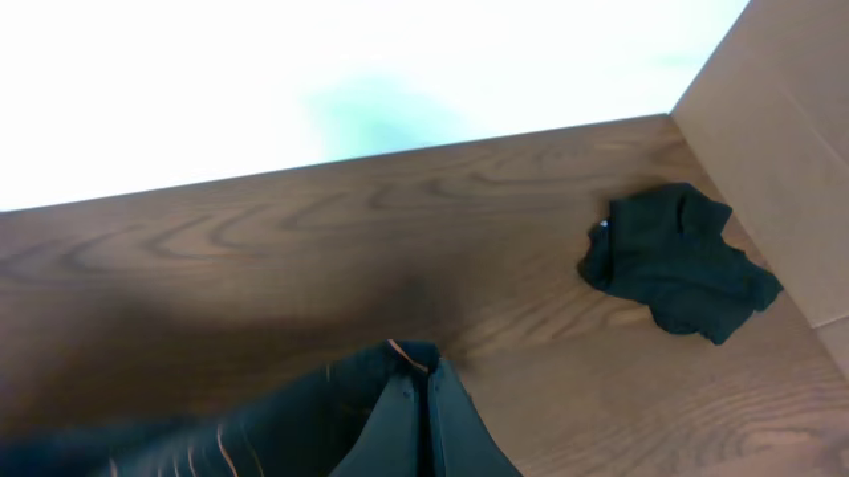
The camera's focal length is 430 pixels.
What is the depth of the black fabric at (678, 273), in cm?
60.6
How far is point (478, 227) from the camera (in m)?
0.647
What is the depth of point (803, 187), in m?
0.560
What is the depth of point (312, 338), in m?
0.561
